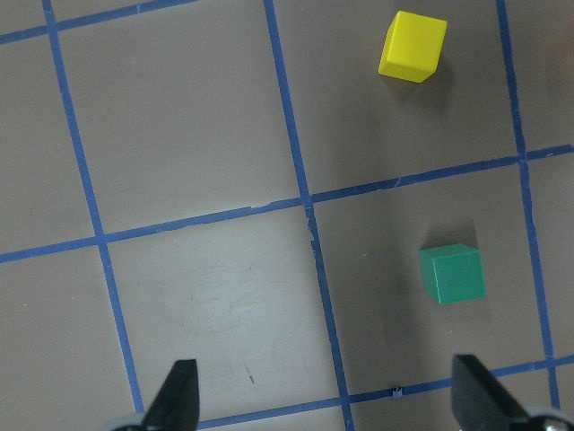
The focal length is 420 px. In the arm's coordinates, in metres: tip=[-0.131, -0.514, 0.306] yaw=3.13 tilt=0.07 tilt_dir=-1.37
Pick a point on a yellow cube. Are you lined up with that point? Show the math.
Yellow cube: pixel (415, 36)
Spot straight below the gripper: (307, 255)
Offset right in the picture ≈ 0.106 m
Offset up in the picture ≈ 0.217 m
Picture right, in the arm's axes = (cos(yaw), sin(yaw)) = (cos(3.13), sin(3.13)) = (-1.000, 0.012)
Picture up, in the arm's axes = (-sin(yaw), cos(yaw)) = (-0.012, -1.000)
Move = offset right · picture right + offset up · picture up = 0.106 · (-1.000, 0.012) + 0.217 · (-0.012, -1.000) = (-0.109, -0.216) m
Goal = tip + move = (-0.131, -0.514) + (-0.109, -0.216) = (-0.240, -0.730) m
Distance to move = √((-0.109)² + (-0.216)²) = 0.242 m
Lined up (within 0.02 m)? 0.242 ≥ 0.02, so no
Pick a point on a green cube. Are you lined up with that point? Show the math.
Green cube: pixel (453, 276)
Spot straight below the gripper: (307, 255)
Offset right in the picture ≈ 0.148 m
Offset up in the picture ≈ -0.017 m
Picture right, in the arm's axes = (cos(yaw), sin(yaw)) = (cos(3.13), sin(3.13)) = (-1.000, 0.012)
Picture up, in the arm's axes = (-sin(yaw), cos(yaw)) = (-0.012, -1.000)
Move = offset right · picture right + offset up · picture up = 0.148 · (-1.000, 0.012) + (-0.017) · (-0.012, -1.000) = (-0.148, 0.019) m
Goal = tip + move = (-0.131, -0.514) + (-0.148, 0.019) = (-0.279, -0.495) m
Distance to move = √((-0.148)² + 0.019²) = 0.149 m
Lined up (within 0.02 m)? 0.149 ≥ 0.02, so no
